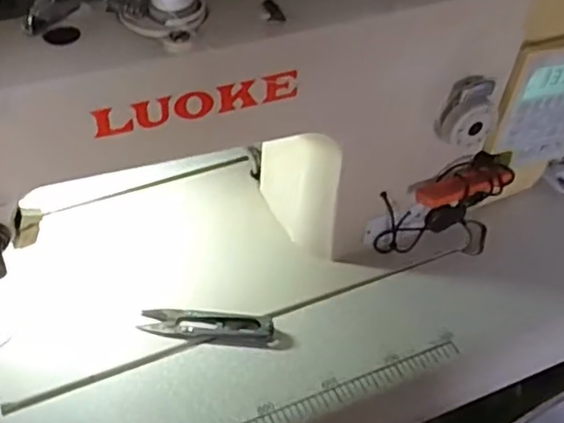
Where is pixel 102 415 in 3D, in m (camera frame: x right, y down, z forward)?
(-0.125, 0.142, 0.446)

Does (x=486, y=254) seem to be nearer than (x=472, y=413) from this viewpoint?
Yes

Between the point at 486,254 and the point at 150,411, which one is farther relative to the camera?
the point at 486,254

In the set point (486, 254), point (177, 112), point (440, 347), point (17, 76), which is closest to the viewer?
point (17, 76)

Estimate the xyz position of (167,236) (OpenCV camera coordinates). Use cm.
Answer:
(-10.3, 2.3, 58.7)

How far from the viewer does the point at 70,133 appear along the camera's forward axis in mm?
374

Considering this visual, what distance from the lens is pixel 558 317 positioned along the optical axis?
1.745ft

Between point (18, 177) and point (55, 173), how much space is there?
0.021 metres

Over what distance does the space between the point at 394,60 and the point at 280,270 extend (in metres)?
0.202

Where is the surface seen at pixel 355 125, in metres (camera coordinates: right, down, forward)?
(0.050, -0.060, 0.471)

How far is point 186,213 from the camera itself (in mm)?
602

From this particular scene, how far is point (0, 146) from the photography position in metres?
0.363

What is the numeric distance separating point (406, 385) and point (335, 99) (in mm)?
212

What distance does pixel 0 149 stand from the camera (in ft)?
1.192

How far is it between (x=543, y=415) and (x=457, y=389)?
0.220m

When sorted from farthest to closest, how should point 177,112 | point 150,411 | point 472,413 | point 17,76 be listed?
point 472,413 → point 150,411 → point 177,112 → point 17,76

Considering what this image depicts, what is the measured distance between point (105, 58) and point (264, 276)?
0.828 feet

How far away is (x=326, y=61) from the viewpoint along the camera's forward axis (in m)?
0.420

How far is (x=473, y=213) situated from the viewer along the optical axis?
0.608m

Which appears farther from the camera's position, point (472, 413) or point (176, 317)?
point (472, 413)

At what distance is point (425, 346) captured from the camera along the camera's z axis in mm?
503

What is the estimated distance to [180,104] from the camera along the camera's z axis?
390mm

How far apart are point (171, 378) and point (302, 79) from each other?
0.751 ft
